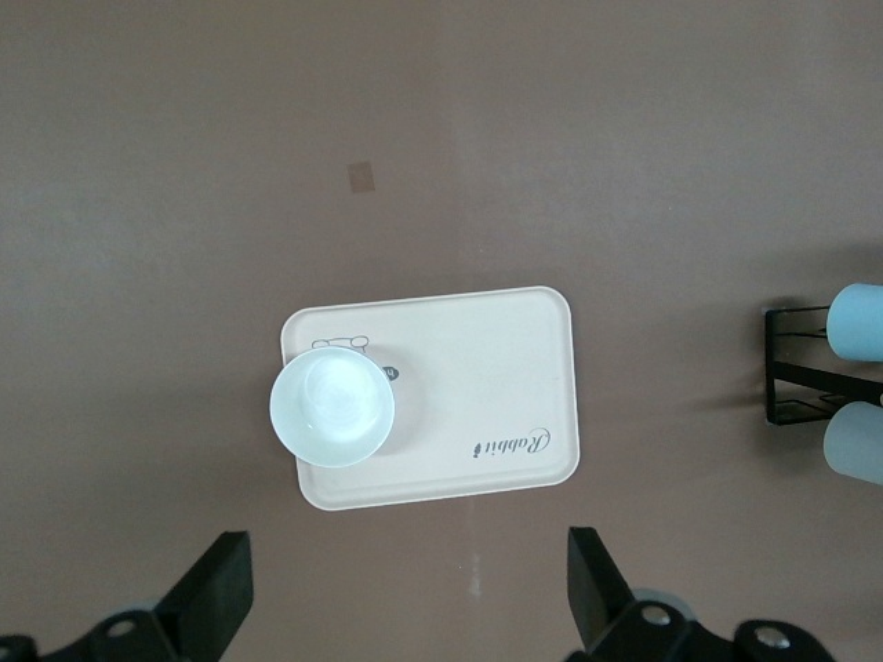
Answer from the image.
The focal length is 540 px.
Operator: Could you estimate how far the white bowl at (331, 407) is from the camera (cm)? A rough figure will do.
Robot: around 56 centimetres
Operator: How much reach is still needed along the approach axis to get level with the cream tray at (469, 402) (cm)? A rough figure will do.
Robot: around 42 centimetres
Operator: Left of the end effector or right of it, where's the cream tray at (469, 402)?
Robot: right
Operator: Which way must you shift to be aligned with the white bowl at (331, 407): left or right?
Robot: left
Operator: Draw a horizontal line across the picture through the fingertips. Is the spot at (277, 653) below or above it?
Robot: below
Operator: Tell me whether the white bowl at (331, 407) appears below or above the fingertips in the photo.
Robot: above
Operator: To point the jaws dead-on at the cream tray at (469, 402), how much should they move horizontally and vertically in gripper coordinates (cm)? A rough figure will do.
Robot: 4 centimetres right and 5 centimetres down
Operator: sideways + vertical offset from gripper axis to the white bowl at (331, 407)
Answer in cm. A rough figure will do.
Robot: 11 centimetres left and 5 centimetres down
